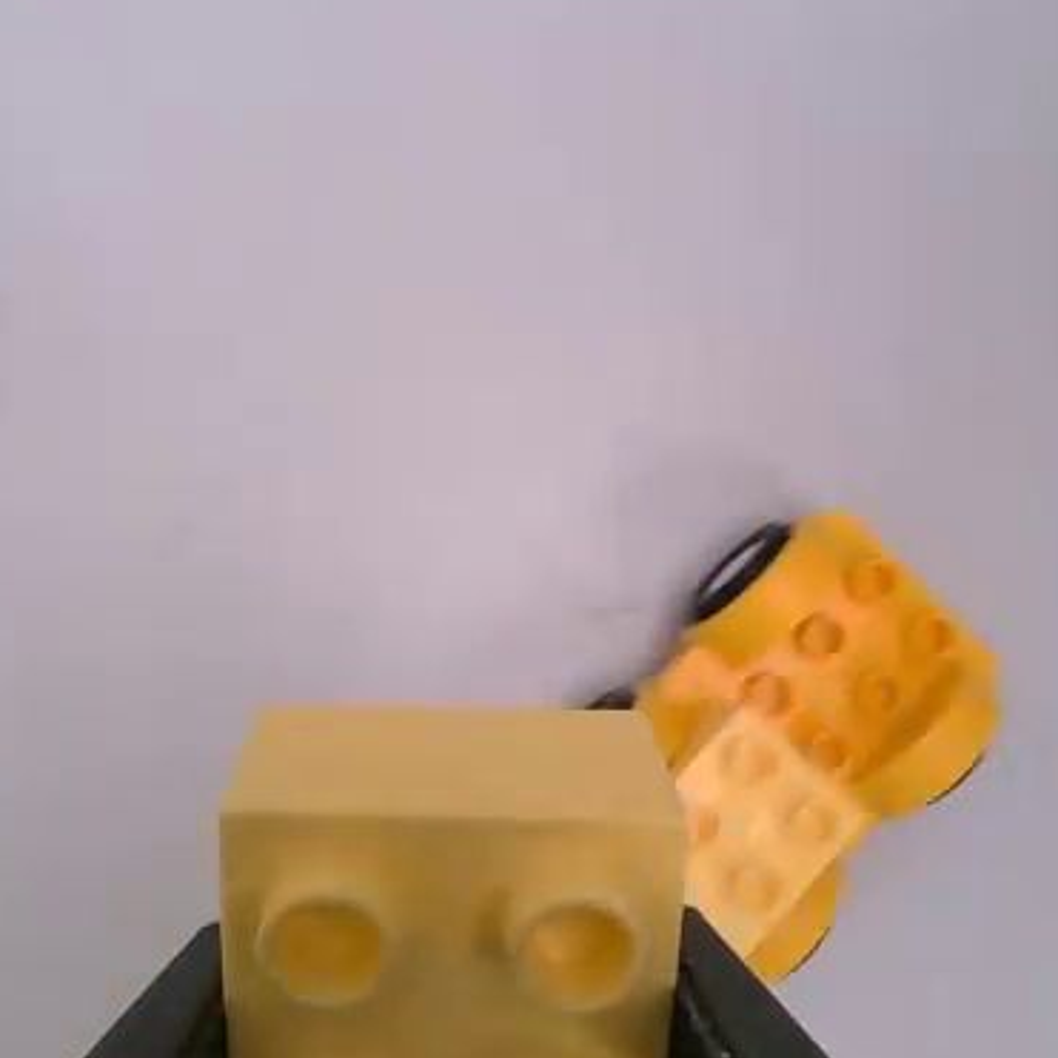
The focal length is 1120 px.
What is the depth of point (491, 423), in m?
0.244
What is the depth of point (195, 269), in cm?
24.3
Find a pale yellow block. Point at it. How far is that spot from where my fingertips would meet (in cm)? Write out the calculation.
Where the fingertips would meet: pixel (455, 976), depth ≈ 9.5 cm
Pale yellow block: pixel (454, 882), depth ≈ 7.9 cm
Forward = object depth - fingertip depth = 7.9 - 9.5 = -1.6 cm
Right of the fingertips ≈ 0.0 cm
Down from the fingertips ≈ -1.2 cm
Straight-line distance = sqrt(forward^2 + right^2 + down^2) = sqrt((-1.6)^2 + 0.0^2 + (-1.2)^2) = 2.0 cm
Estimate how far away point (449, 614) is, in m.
0.240
